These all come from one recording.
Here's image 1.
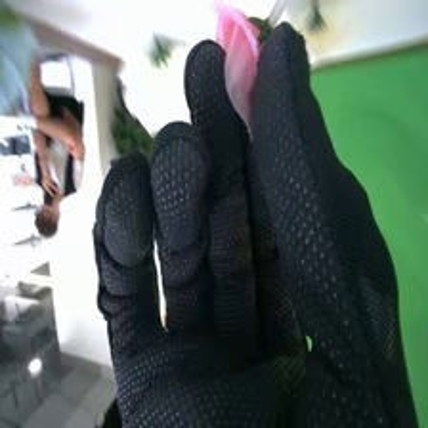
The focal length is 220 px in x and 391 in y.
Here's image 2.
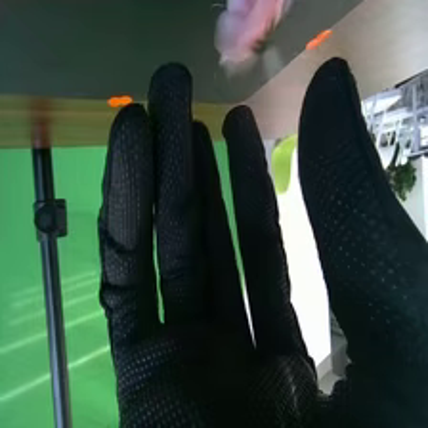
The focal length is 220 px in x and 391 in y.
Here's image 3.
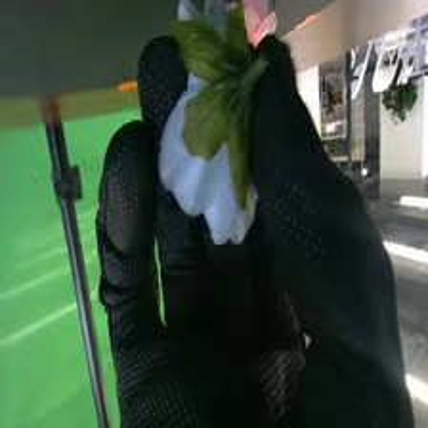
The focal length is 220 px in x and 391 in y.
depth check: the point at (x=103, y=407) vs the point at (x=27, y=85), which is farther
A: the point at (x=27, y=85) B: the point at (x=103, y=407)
B: the point at (x=103, y=407)
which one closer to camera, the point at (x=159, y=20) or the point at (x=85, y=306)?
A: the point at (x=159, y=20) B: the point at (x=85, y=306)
A: the point at (x=159, y=20)
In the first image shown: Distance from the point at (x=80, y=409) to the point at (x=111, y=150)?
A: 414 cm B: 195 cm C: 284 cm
B: 195 cm
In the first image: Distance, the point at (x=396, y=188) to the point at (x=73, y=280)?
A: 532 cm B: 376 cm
B: 376 cm
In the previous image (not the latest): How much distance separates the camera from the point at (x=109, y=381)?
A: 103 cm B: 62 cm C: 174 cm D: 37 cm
A: 103 cm
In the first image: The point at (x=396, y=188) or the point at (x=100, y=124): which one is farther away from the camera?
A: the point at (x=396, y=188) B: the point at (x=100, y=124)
B: the point at (x=100, y=124)
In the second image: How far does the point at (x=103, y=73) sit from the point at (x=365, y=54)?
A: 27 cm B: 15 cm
A: 27 cm
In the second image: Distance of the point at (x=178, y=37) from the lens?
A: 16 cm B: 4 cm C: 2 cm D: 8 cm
A: 16 cm
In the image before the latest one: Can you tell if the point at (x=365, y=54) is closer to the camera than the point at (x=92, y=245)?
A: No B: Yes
B: Yes
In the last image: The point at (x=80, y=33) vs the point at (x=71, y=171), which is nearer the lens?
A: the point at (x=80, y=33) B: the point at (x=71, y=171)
A: the point at (x=80, y=33)
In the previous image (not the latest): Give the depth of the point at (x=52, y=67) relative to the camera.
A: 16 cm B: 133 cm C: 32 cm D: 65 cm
A: 16 cm
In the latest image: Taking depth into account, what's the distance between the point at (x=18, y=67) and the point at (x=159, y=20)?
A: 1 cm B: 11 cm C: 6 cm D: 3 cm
B: 11 cm
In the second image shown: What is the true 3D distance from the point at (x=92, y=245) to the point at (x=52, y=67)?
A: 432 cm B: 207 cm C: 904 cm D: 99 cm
D: 99 cm
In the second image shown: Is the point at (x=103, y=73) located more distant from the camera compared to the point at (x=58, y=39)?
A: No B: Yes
B: Yes
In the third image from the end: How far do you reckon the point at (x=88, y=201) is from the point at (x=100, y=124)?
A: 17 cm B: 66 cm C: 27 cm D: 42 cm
B: 66 cm
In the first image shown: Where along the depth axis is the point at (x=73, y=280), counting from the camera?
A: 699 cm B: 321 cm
B: 321 cm
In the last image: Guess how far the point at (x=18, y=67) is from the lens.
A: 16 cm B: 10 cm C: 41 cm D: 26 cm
A: 16 cm
